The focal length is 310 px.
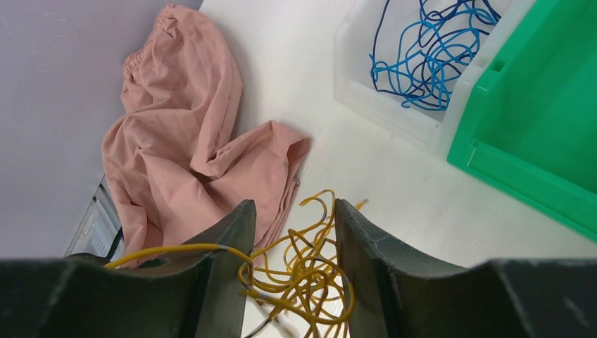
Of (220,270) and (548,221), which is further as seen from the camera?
(548,221)

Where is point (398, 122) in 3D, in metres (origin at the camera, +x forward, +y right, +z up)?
(0.247, 0.083, 0.038)

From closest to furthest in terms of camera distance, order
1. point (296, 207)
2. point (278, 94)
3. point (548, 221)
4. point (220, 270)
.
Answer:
point (220, 270), point (548, 221), point (296, 207), point (278, 94)

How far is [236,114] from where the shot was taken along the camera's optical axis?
0.386 metres

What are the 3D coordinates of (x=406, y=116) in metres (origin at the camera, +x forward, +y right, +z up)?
(0.237, 0.086, 0.042)

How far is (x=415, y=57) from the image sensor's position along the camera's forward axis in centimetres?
27.8

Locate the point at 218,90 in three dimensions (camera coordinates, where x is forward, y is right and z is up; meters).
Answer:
(0.361, -0.093, 0.095)

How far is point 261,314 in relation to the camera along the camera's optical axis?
12.85 inches

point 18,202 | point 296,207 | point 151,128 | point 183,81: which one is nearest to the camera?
point 296,207

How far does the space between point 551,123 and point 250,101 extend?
1.036 ft

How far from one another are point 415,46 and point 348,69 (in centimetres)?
7.1

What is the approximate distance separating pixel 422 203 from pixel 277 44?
277 mm

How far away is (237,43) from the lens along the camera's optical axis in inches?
17.70

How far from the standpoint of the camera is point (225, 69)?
1.248ft

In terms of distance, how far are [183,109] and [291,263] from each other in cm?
25.3

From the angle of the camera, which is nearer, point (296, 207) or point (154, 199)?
point (296, 207)

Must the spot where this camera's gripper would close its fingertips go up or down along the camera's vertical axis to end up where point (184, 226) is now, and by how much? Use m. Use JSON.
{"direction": "down", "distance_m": 0.055}

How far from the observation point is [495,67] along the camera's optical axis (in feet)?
0.599

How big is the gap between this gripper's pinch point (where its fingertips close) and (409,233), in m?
0.153

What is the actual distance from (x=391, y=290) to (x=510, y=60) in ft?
0.578

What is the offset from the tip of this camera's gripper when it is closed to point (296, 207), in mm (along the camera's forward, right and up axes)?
(180, 1, -24)

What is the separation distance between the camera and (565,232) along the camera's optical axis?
0.672 ft

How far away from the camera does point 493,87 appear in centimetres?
17.7

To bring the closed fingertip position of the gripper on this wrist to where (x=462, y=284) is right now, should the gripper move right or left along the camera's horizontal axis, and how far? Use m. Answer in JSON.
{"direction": "right", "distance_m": 0.024}

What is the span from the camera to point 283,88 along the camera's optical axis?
378 mm

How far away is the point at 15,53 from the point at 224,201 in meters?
0.380
